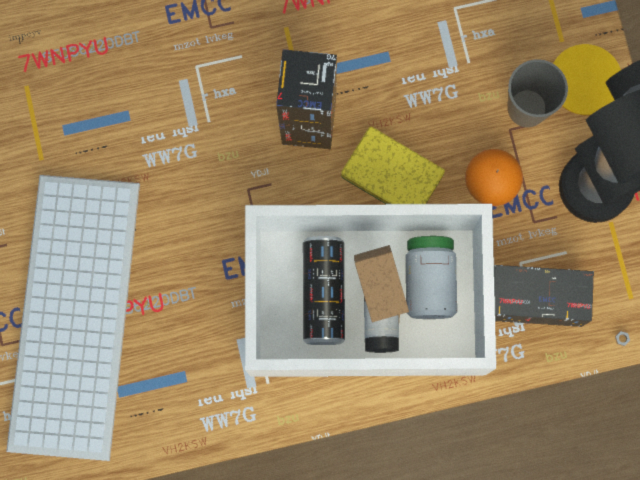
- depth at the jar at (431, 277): 1.8 metres.
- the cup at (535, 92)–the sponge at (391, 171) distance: 0.2 metres.
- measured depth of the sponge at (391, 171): 1.9 metres.
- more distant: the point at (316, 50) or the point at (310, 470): The point at (310, 470).
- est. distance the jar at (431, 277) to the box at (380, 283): 0.1 metres.
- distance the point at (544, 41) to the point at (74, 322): 0.7 metres.
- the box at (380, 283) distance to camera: 1.7 metres.
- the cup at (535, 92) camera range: 1.9 metres.
